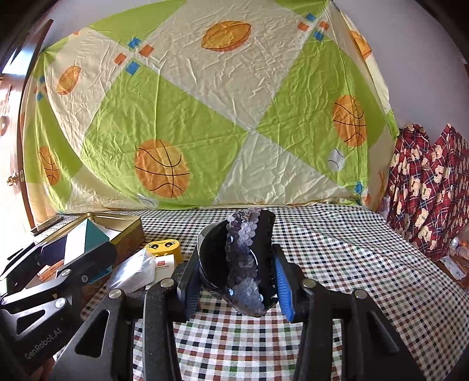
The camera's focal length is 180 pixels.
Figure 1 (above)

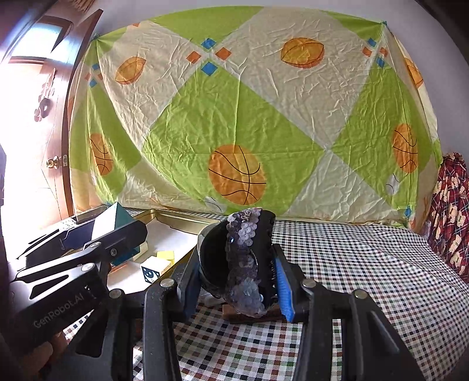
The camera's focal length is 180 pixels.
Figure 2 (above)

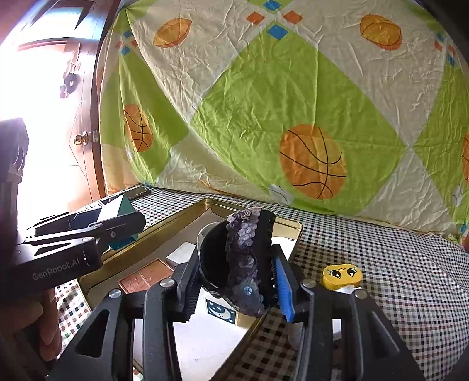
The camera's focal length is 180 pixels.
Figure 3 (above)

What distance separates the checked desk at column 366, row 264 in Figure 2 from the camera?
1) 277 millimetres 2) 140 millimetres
1

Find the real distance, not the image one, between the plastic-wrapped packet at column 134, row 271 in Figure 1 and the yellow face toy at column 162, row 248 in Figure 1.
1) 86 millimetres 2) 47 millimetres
1

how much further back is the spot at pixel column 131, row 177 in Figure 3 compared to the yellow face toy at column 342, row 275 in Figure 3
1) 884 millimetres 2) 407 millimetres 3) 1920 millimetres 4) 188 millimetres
2

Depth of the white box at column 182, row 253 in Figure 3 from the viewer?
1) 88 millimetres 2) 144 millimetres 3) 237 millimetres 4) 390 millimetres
3

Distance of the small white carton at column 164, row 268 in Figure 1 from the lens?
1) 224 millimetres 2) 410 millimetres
1

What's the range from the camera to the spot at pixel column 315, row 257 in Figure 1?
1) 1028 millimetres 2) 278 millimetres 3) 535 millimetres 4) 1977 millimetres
2

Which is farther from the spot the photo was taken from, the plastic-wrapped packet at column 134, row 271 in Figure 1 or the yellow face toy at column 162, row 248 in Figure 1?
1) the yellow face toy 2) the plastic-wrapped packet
1

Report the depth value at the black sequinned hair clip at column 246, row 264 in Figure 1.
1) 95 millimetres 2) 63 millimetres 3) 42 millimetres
1

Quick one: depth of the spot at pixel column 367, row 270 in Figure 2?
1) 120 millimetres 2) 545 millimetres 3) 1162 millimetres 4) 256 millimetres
4

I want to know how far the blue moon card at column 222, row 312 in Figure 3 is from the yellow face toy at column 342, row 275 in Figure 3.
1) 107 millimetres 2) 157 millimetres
2

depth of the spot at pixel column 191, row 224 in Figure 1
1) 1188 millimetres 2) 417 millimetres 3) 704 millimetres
2

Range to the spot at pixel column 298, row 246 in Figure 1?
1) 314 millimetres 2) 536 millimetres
1

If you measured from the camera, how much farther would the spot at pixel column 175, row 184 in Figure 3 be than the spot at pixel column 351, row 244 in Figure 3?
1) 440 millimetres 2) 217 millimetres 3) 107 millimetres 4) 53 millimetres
2

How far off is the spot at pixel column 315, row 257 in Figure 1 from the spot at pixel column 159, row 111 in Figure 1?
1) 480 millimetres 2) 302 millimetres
1

